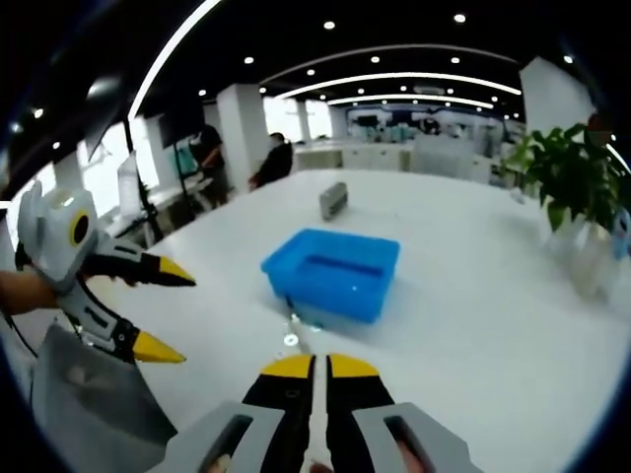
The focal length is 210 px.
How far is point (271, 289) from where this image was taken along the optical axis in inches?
12.57

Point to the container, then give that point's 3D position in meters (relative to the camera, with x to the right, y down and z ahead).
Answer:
[333,272], at (0.025, 0.034, 0.331)

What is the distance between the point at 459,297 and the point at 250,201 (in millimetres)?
755

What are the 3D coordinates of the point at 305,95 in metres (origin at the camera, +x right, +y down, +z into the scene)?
(-0.371, -4.489, 4.764)

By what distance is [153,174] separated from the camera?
2.85m

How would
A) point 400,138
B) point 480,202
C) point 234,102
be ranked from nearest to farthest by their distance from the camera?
1. point 480,202
2. point 234,102
3. point 400,138

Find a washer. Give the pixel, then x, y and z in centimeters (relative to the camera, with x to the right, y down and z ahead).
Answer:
[291, 339], at (-3.2, 10.6, 23.3)

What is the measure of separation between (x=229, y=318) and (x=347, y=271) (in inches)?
7.68

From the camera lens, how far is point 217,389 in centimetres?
17.5

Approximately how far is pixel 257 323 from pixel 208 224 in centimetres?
50.6

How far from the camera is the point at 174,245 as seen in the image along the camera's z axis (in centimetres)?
53.2

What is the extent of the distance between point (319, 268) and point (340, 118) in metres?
6.20

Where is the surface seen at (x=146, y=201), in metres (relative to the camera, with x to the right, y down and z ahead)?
(-0.736, -0.214, 0.652)

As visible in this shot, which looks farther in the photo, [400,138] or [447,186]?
[400,138]

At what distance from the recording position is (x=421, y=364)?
0.585 ft

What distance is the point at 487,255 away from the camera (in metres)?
0.31

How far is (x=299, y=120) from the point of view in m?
5.06

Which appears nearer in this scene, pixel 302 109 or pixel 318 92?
pixel 318 92

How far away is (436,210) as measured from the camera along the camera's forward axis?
0.50 meters
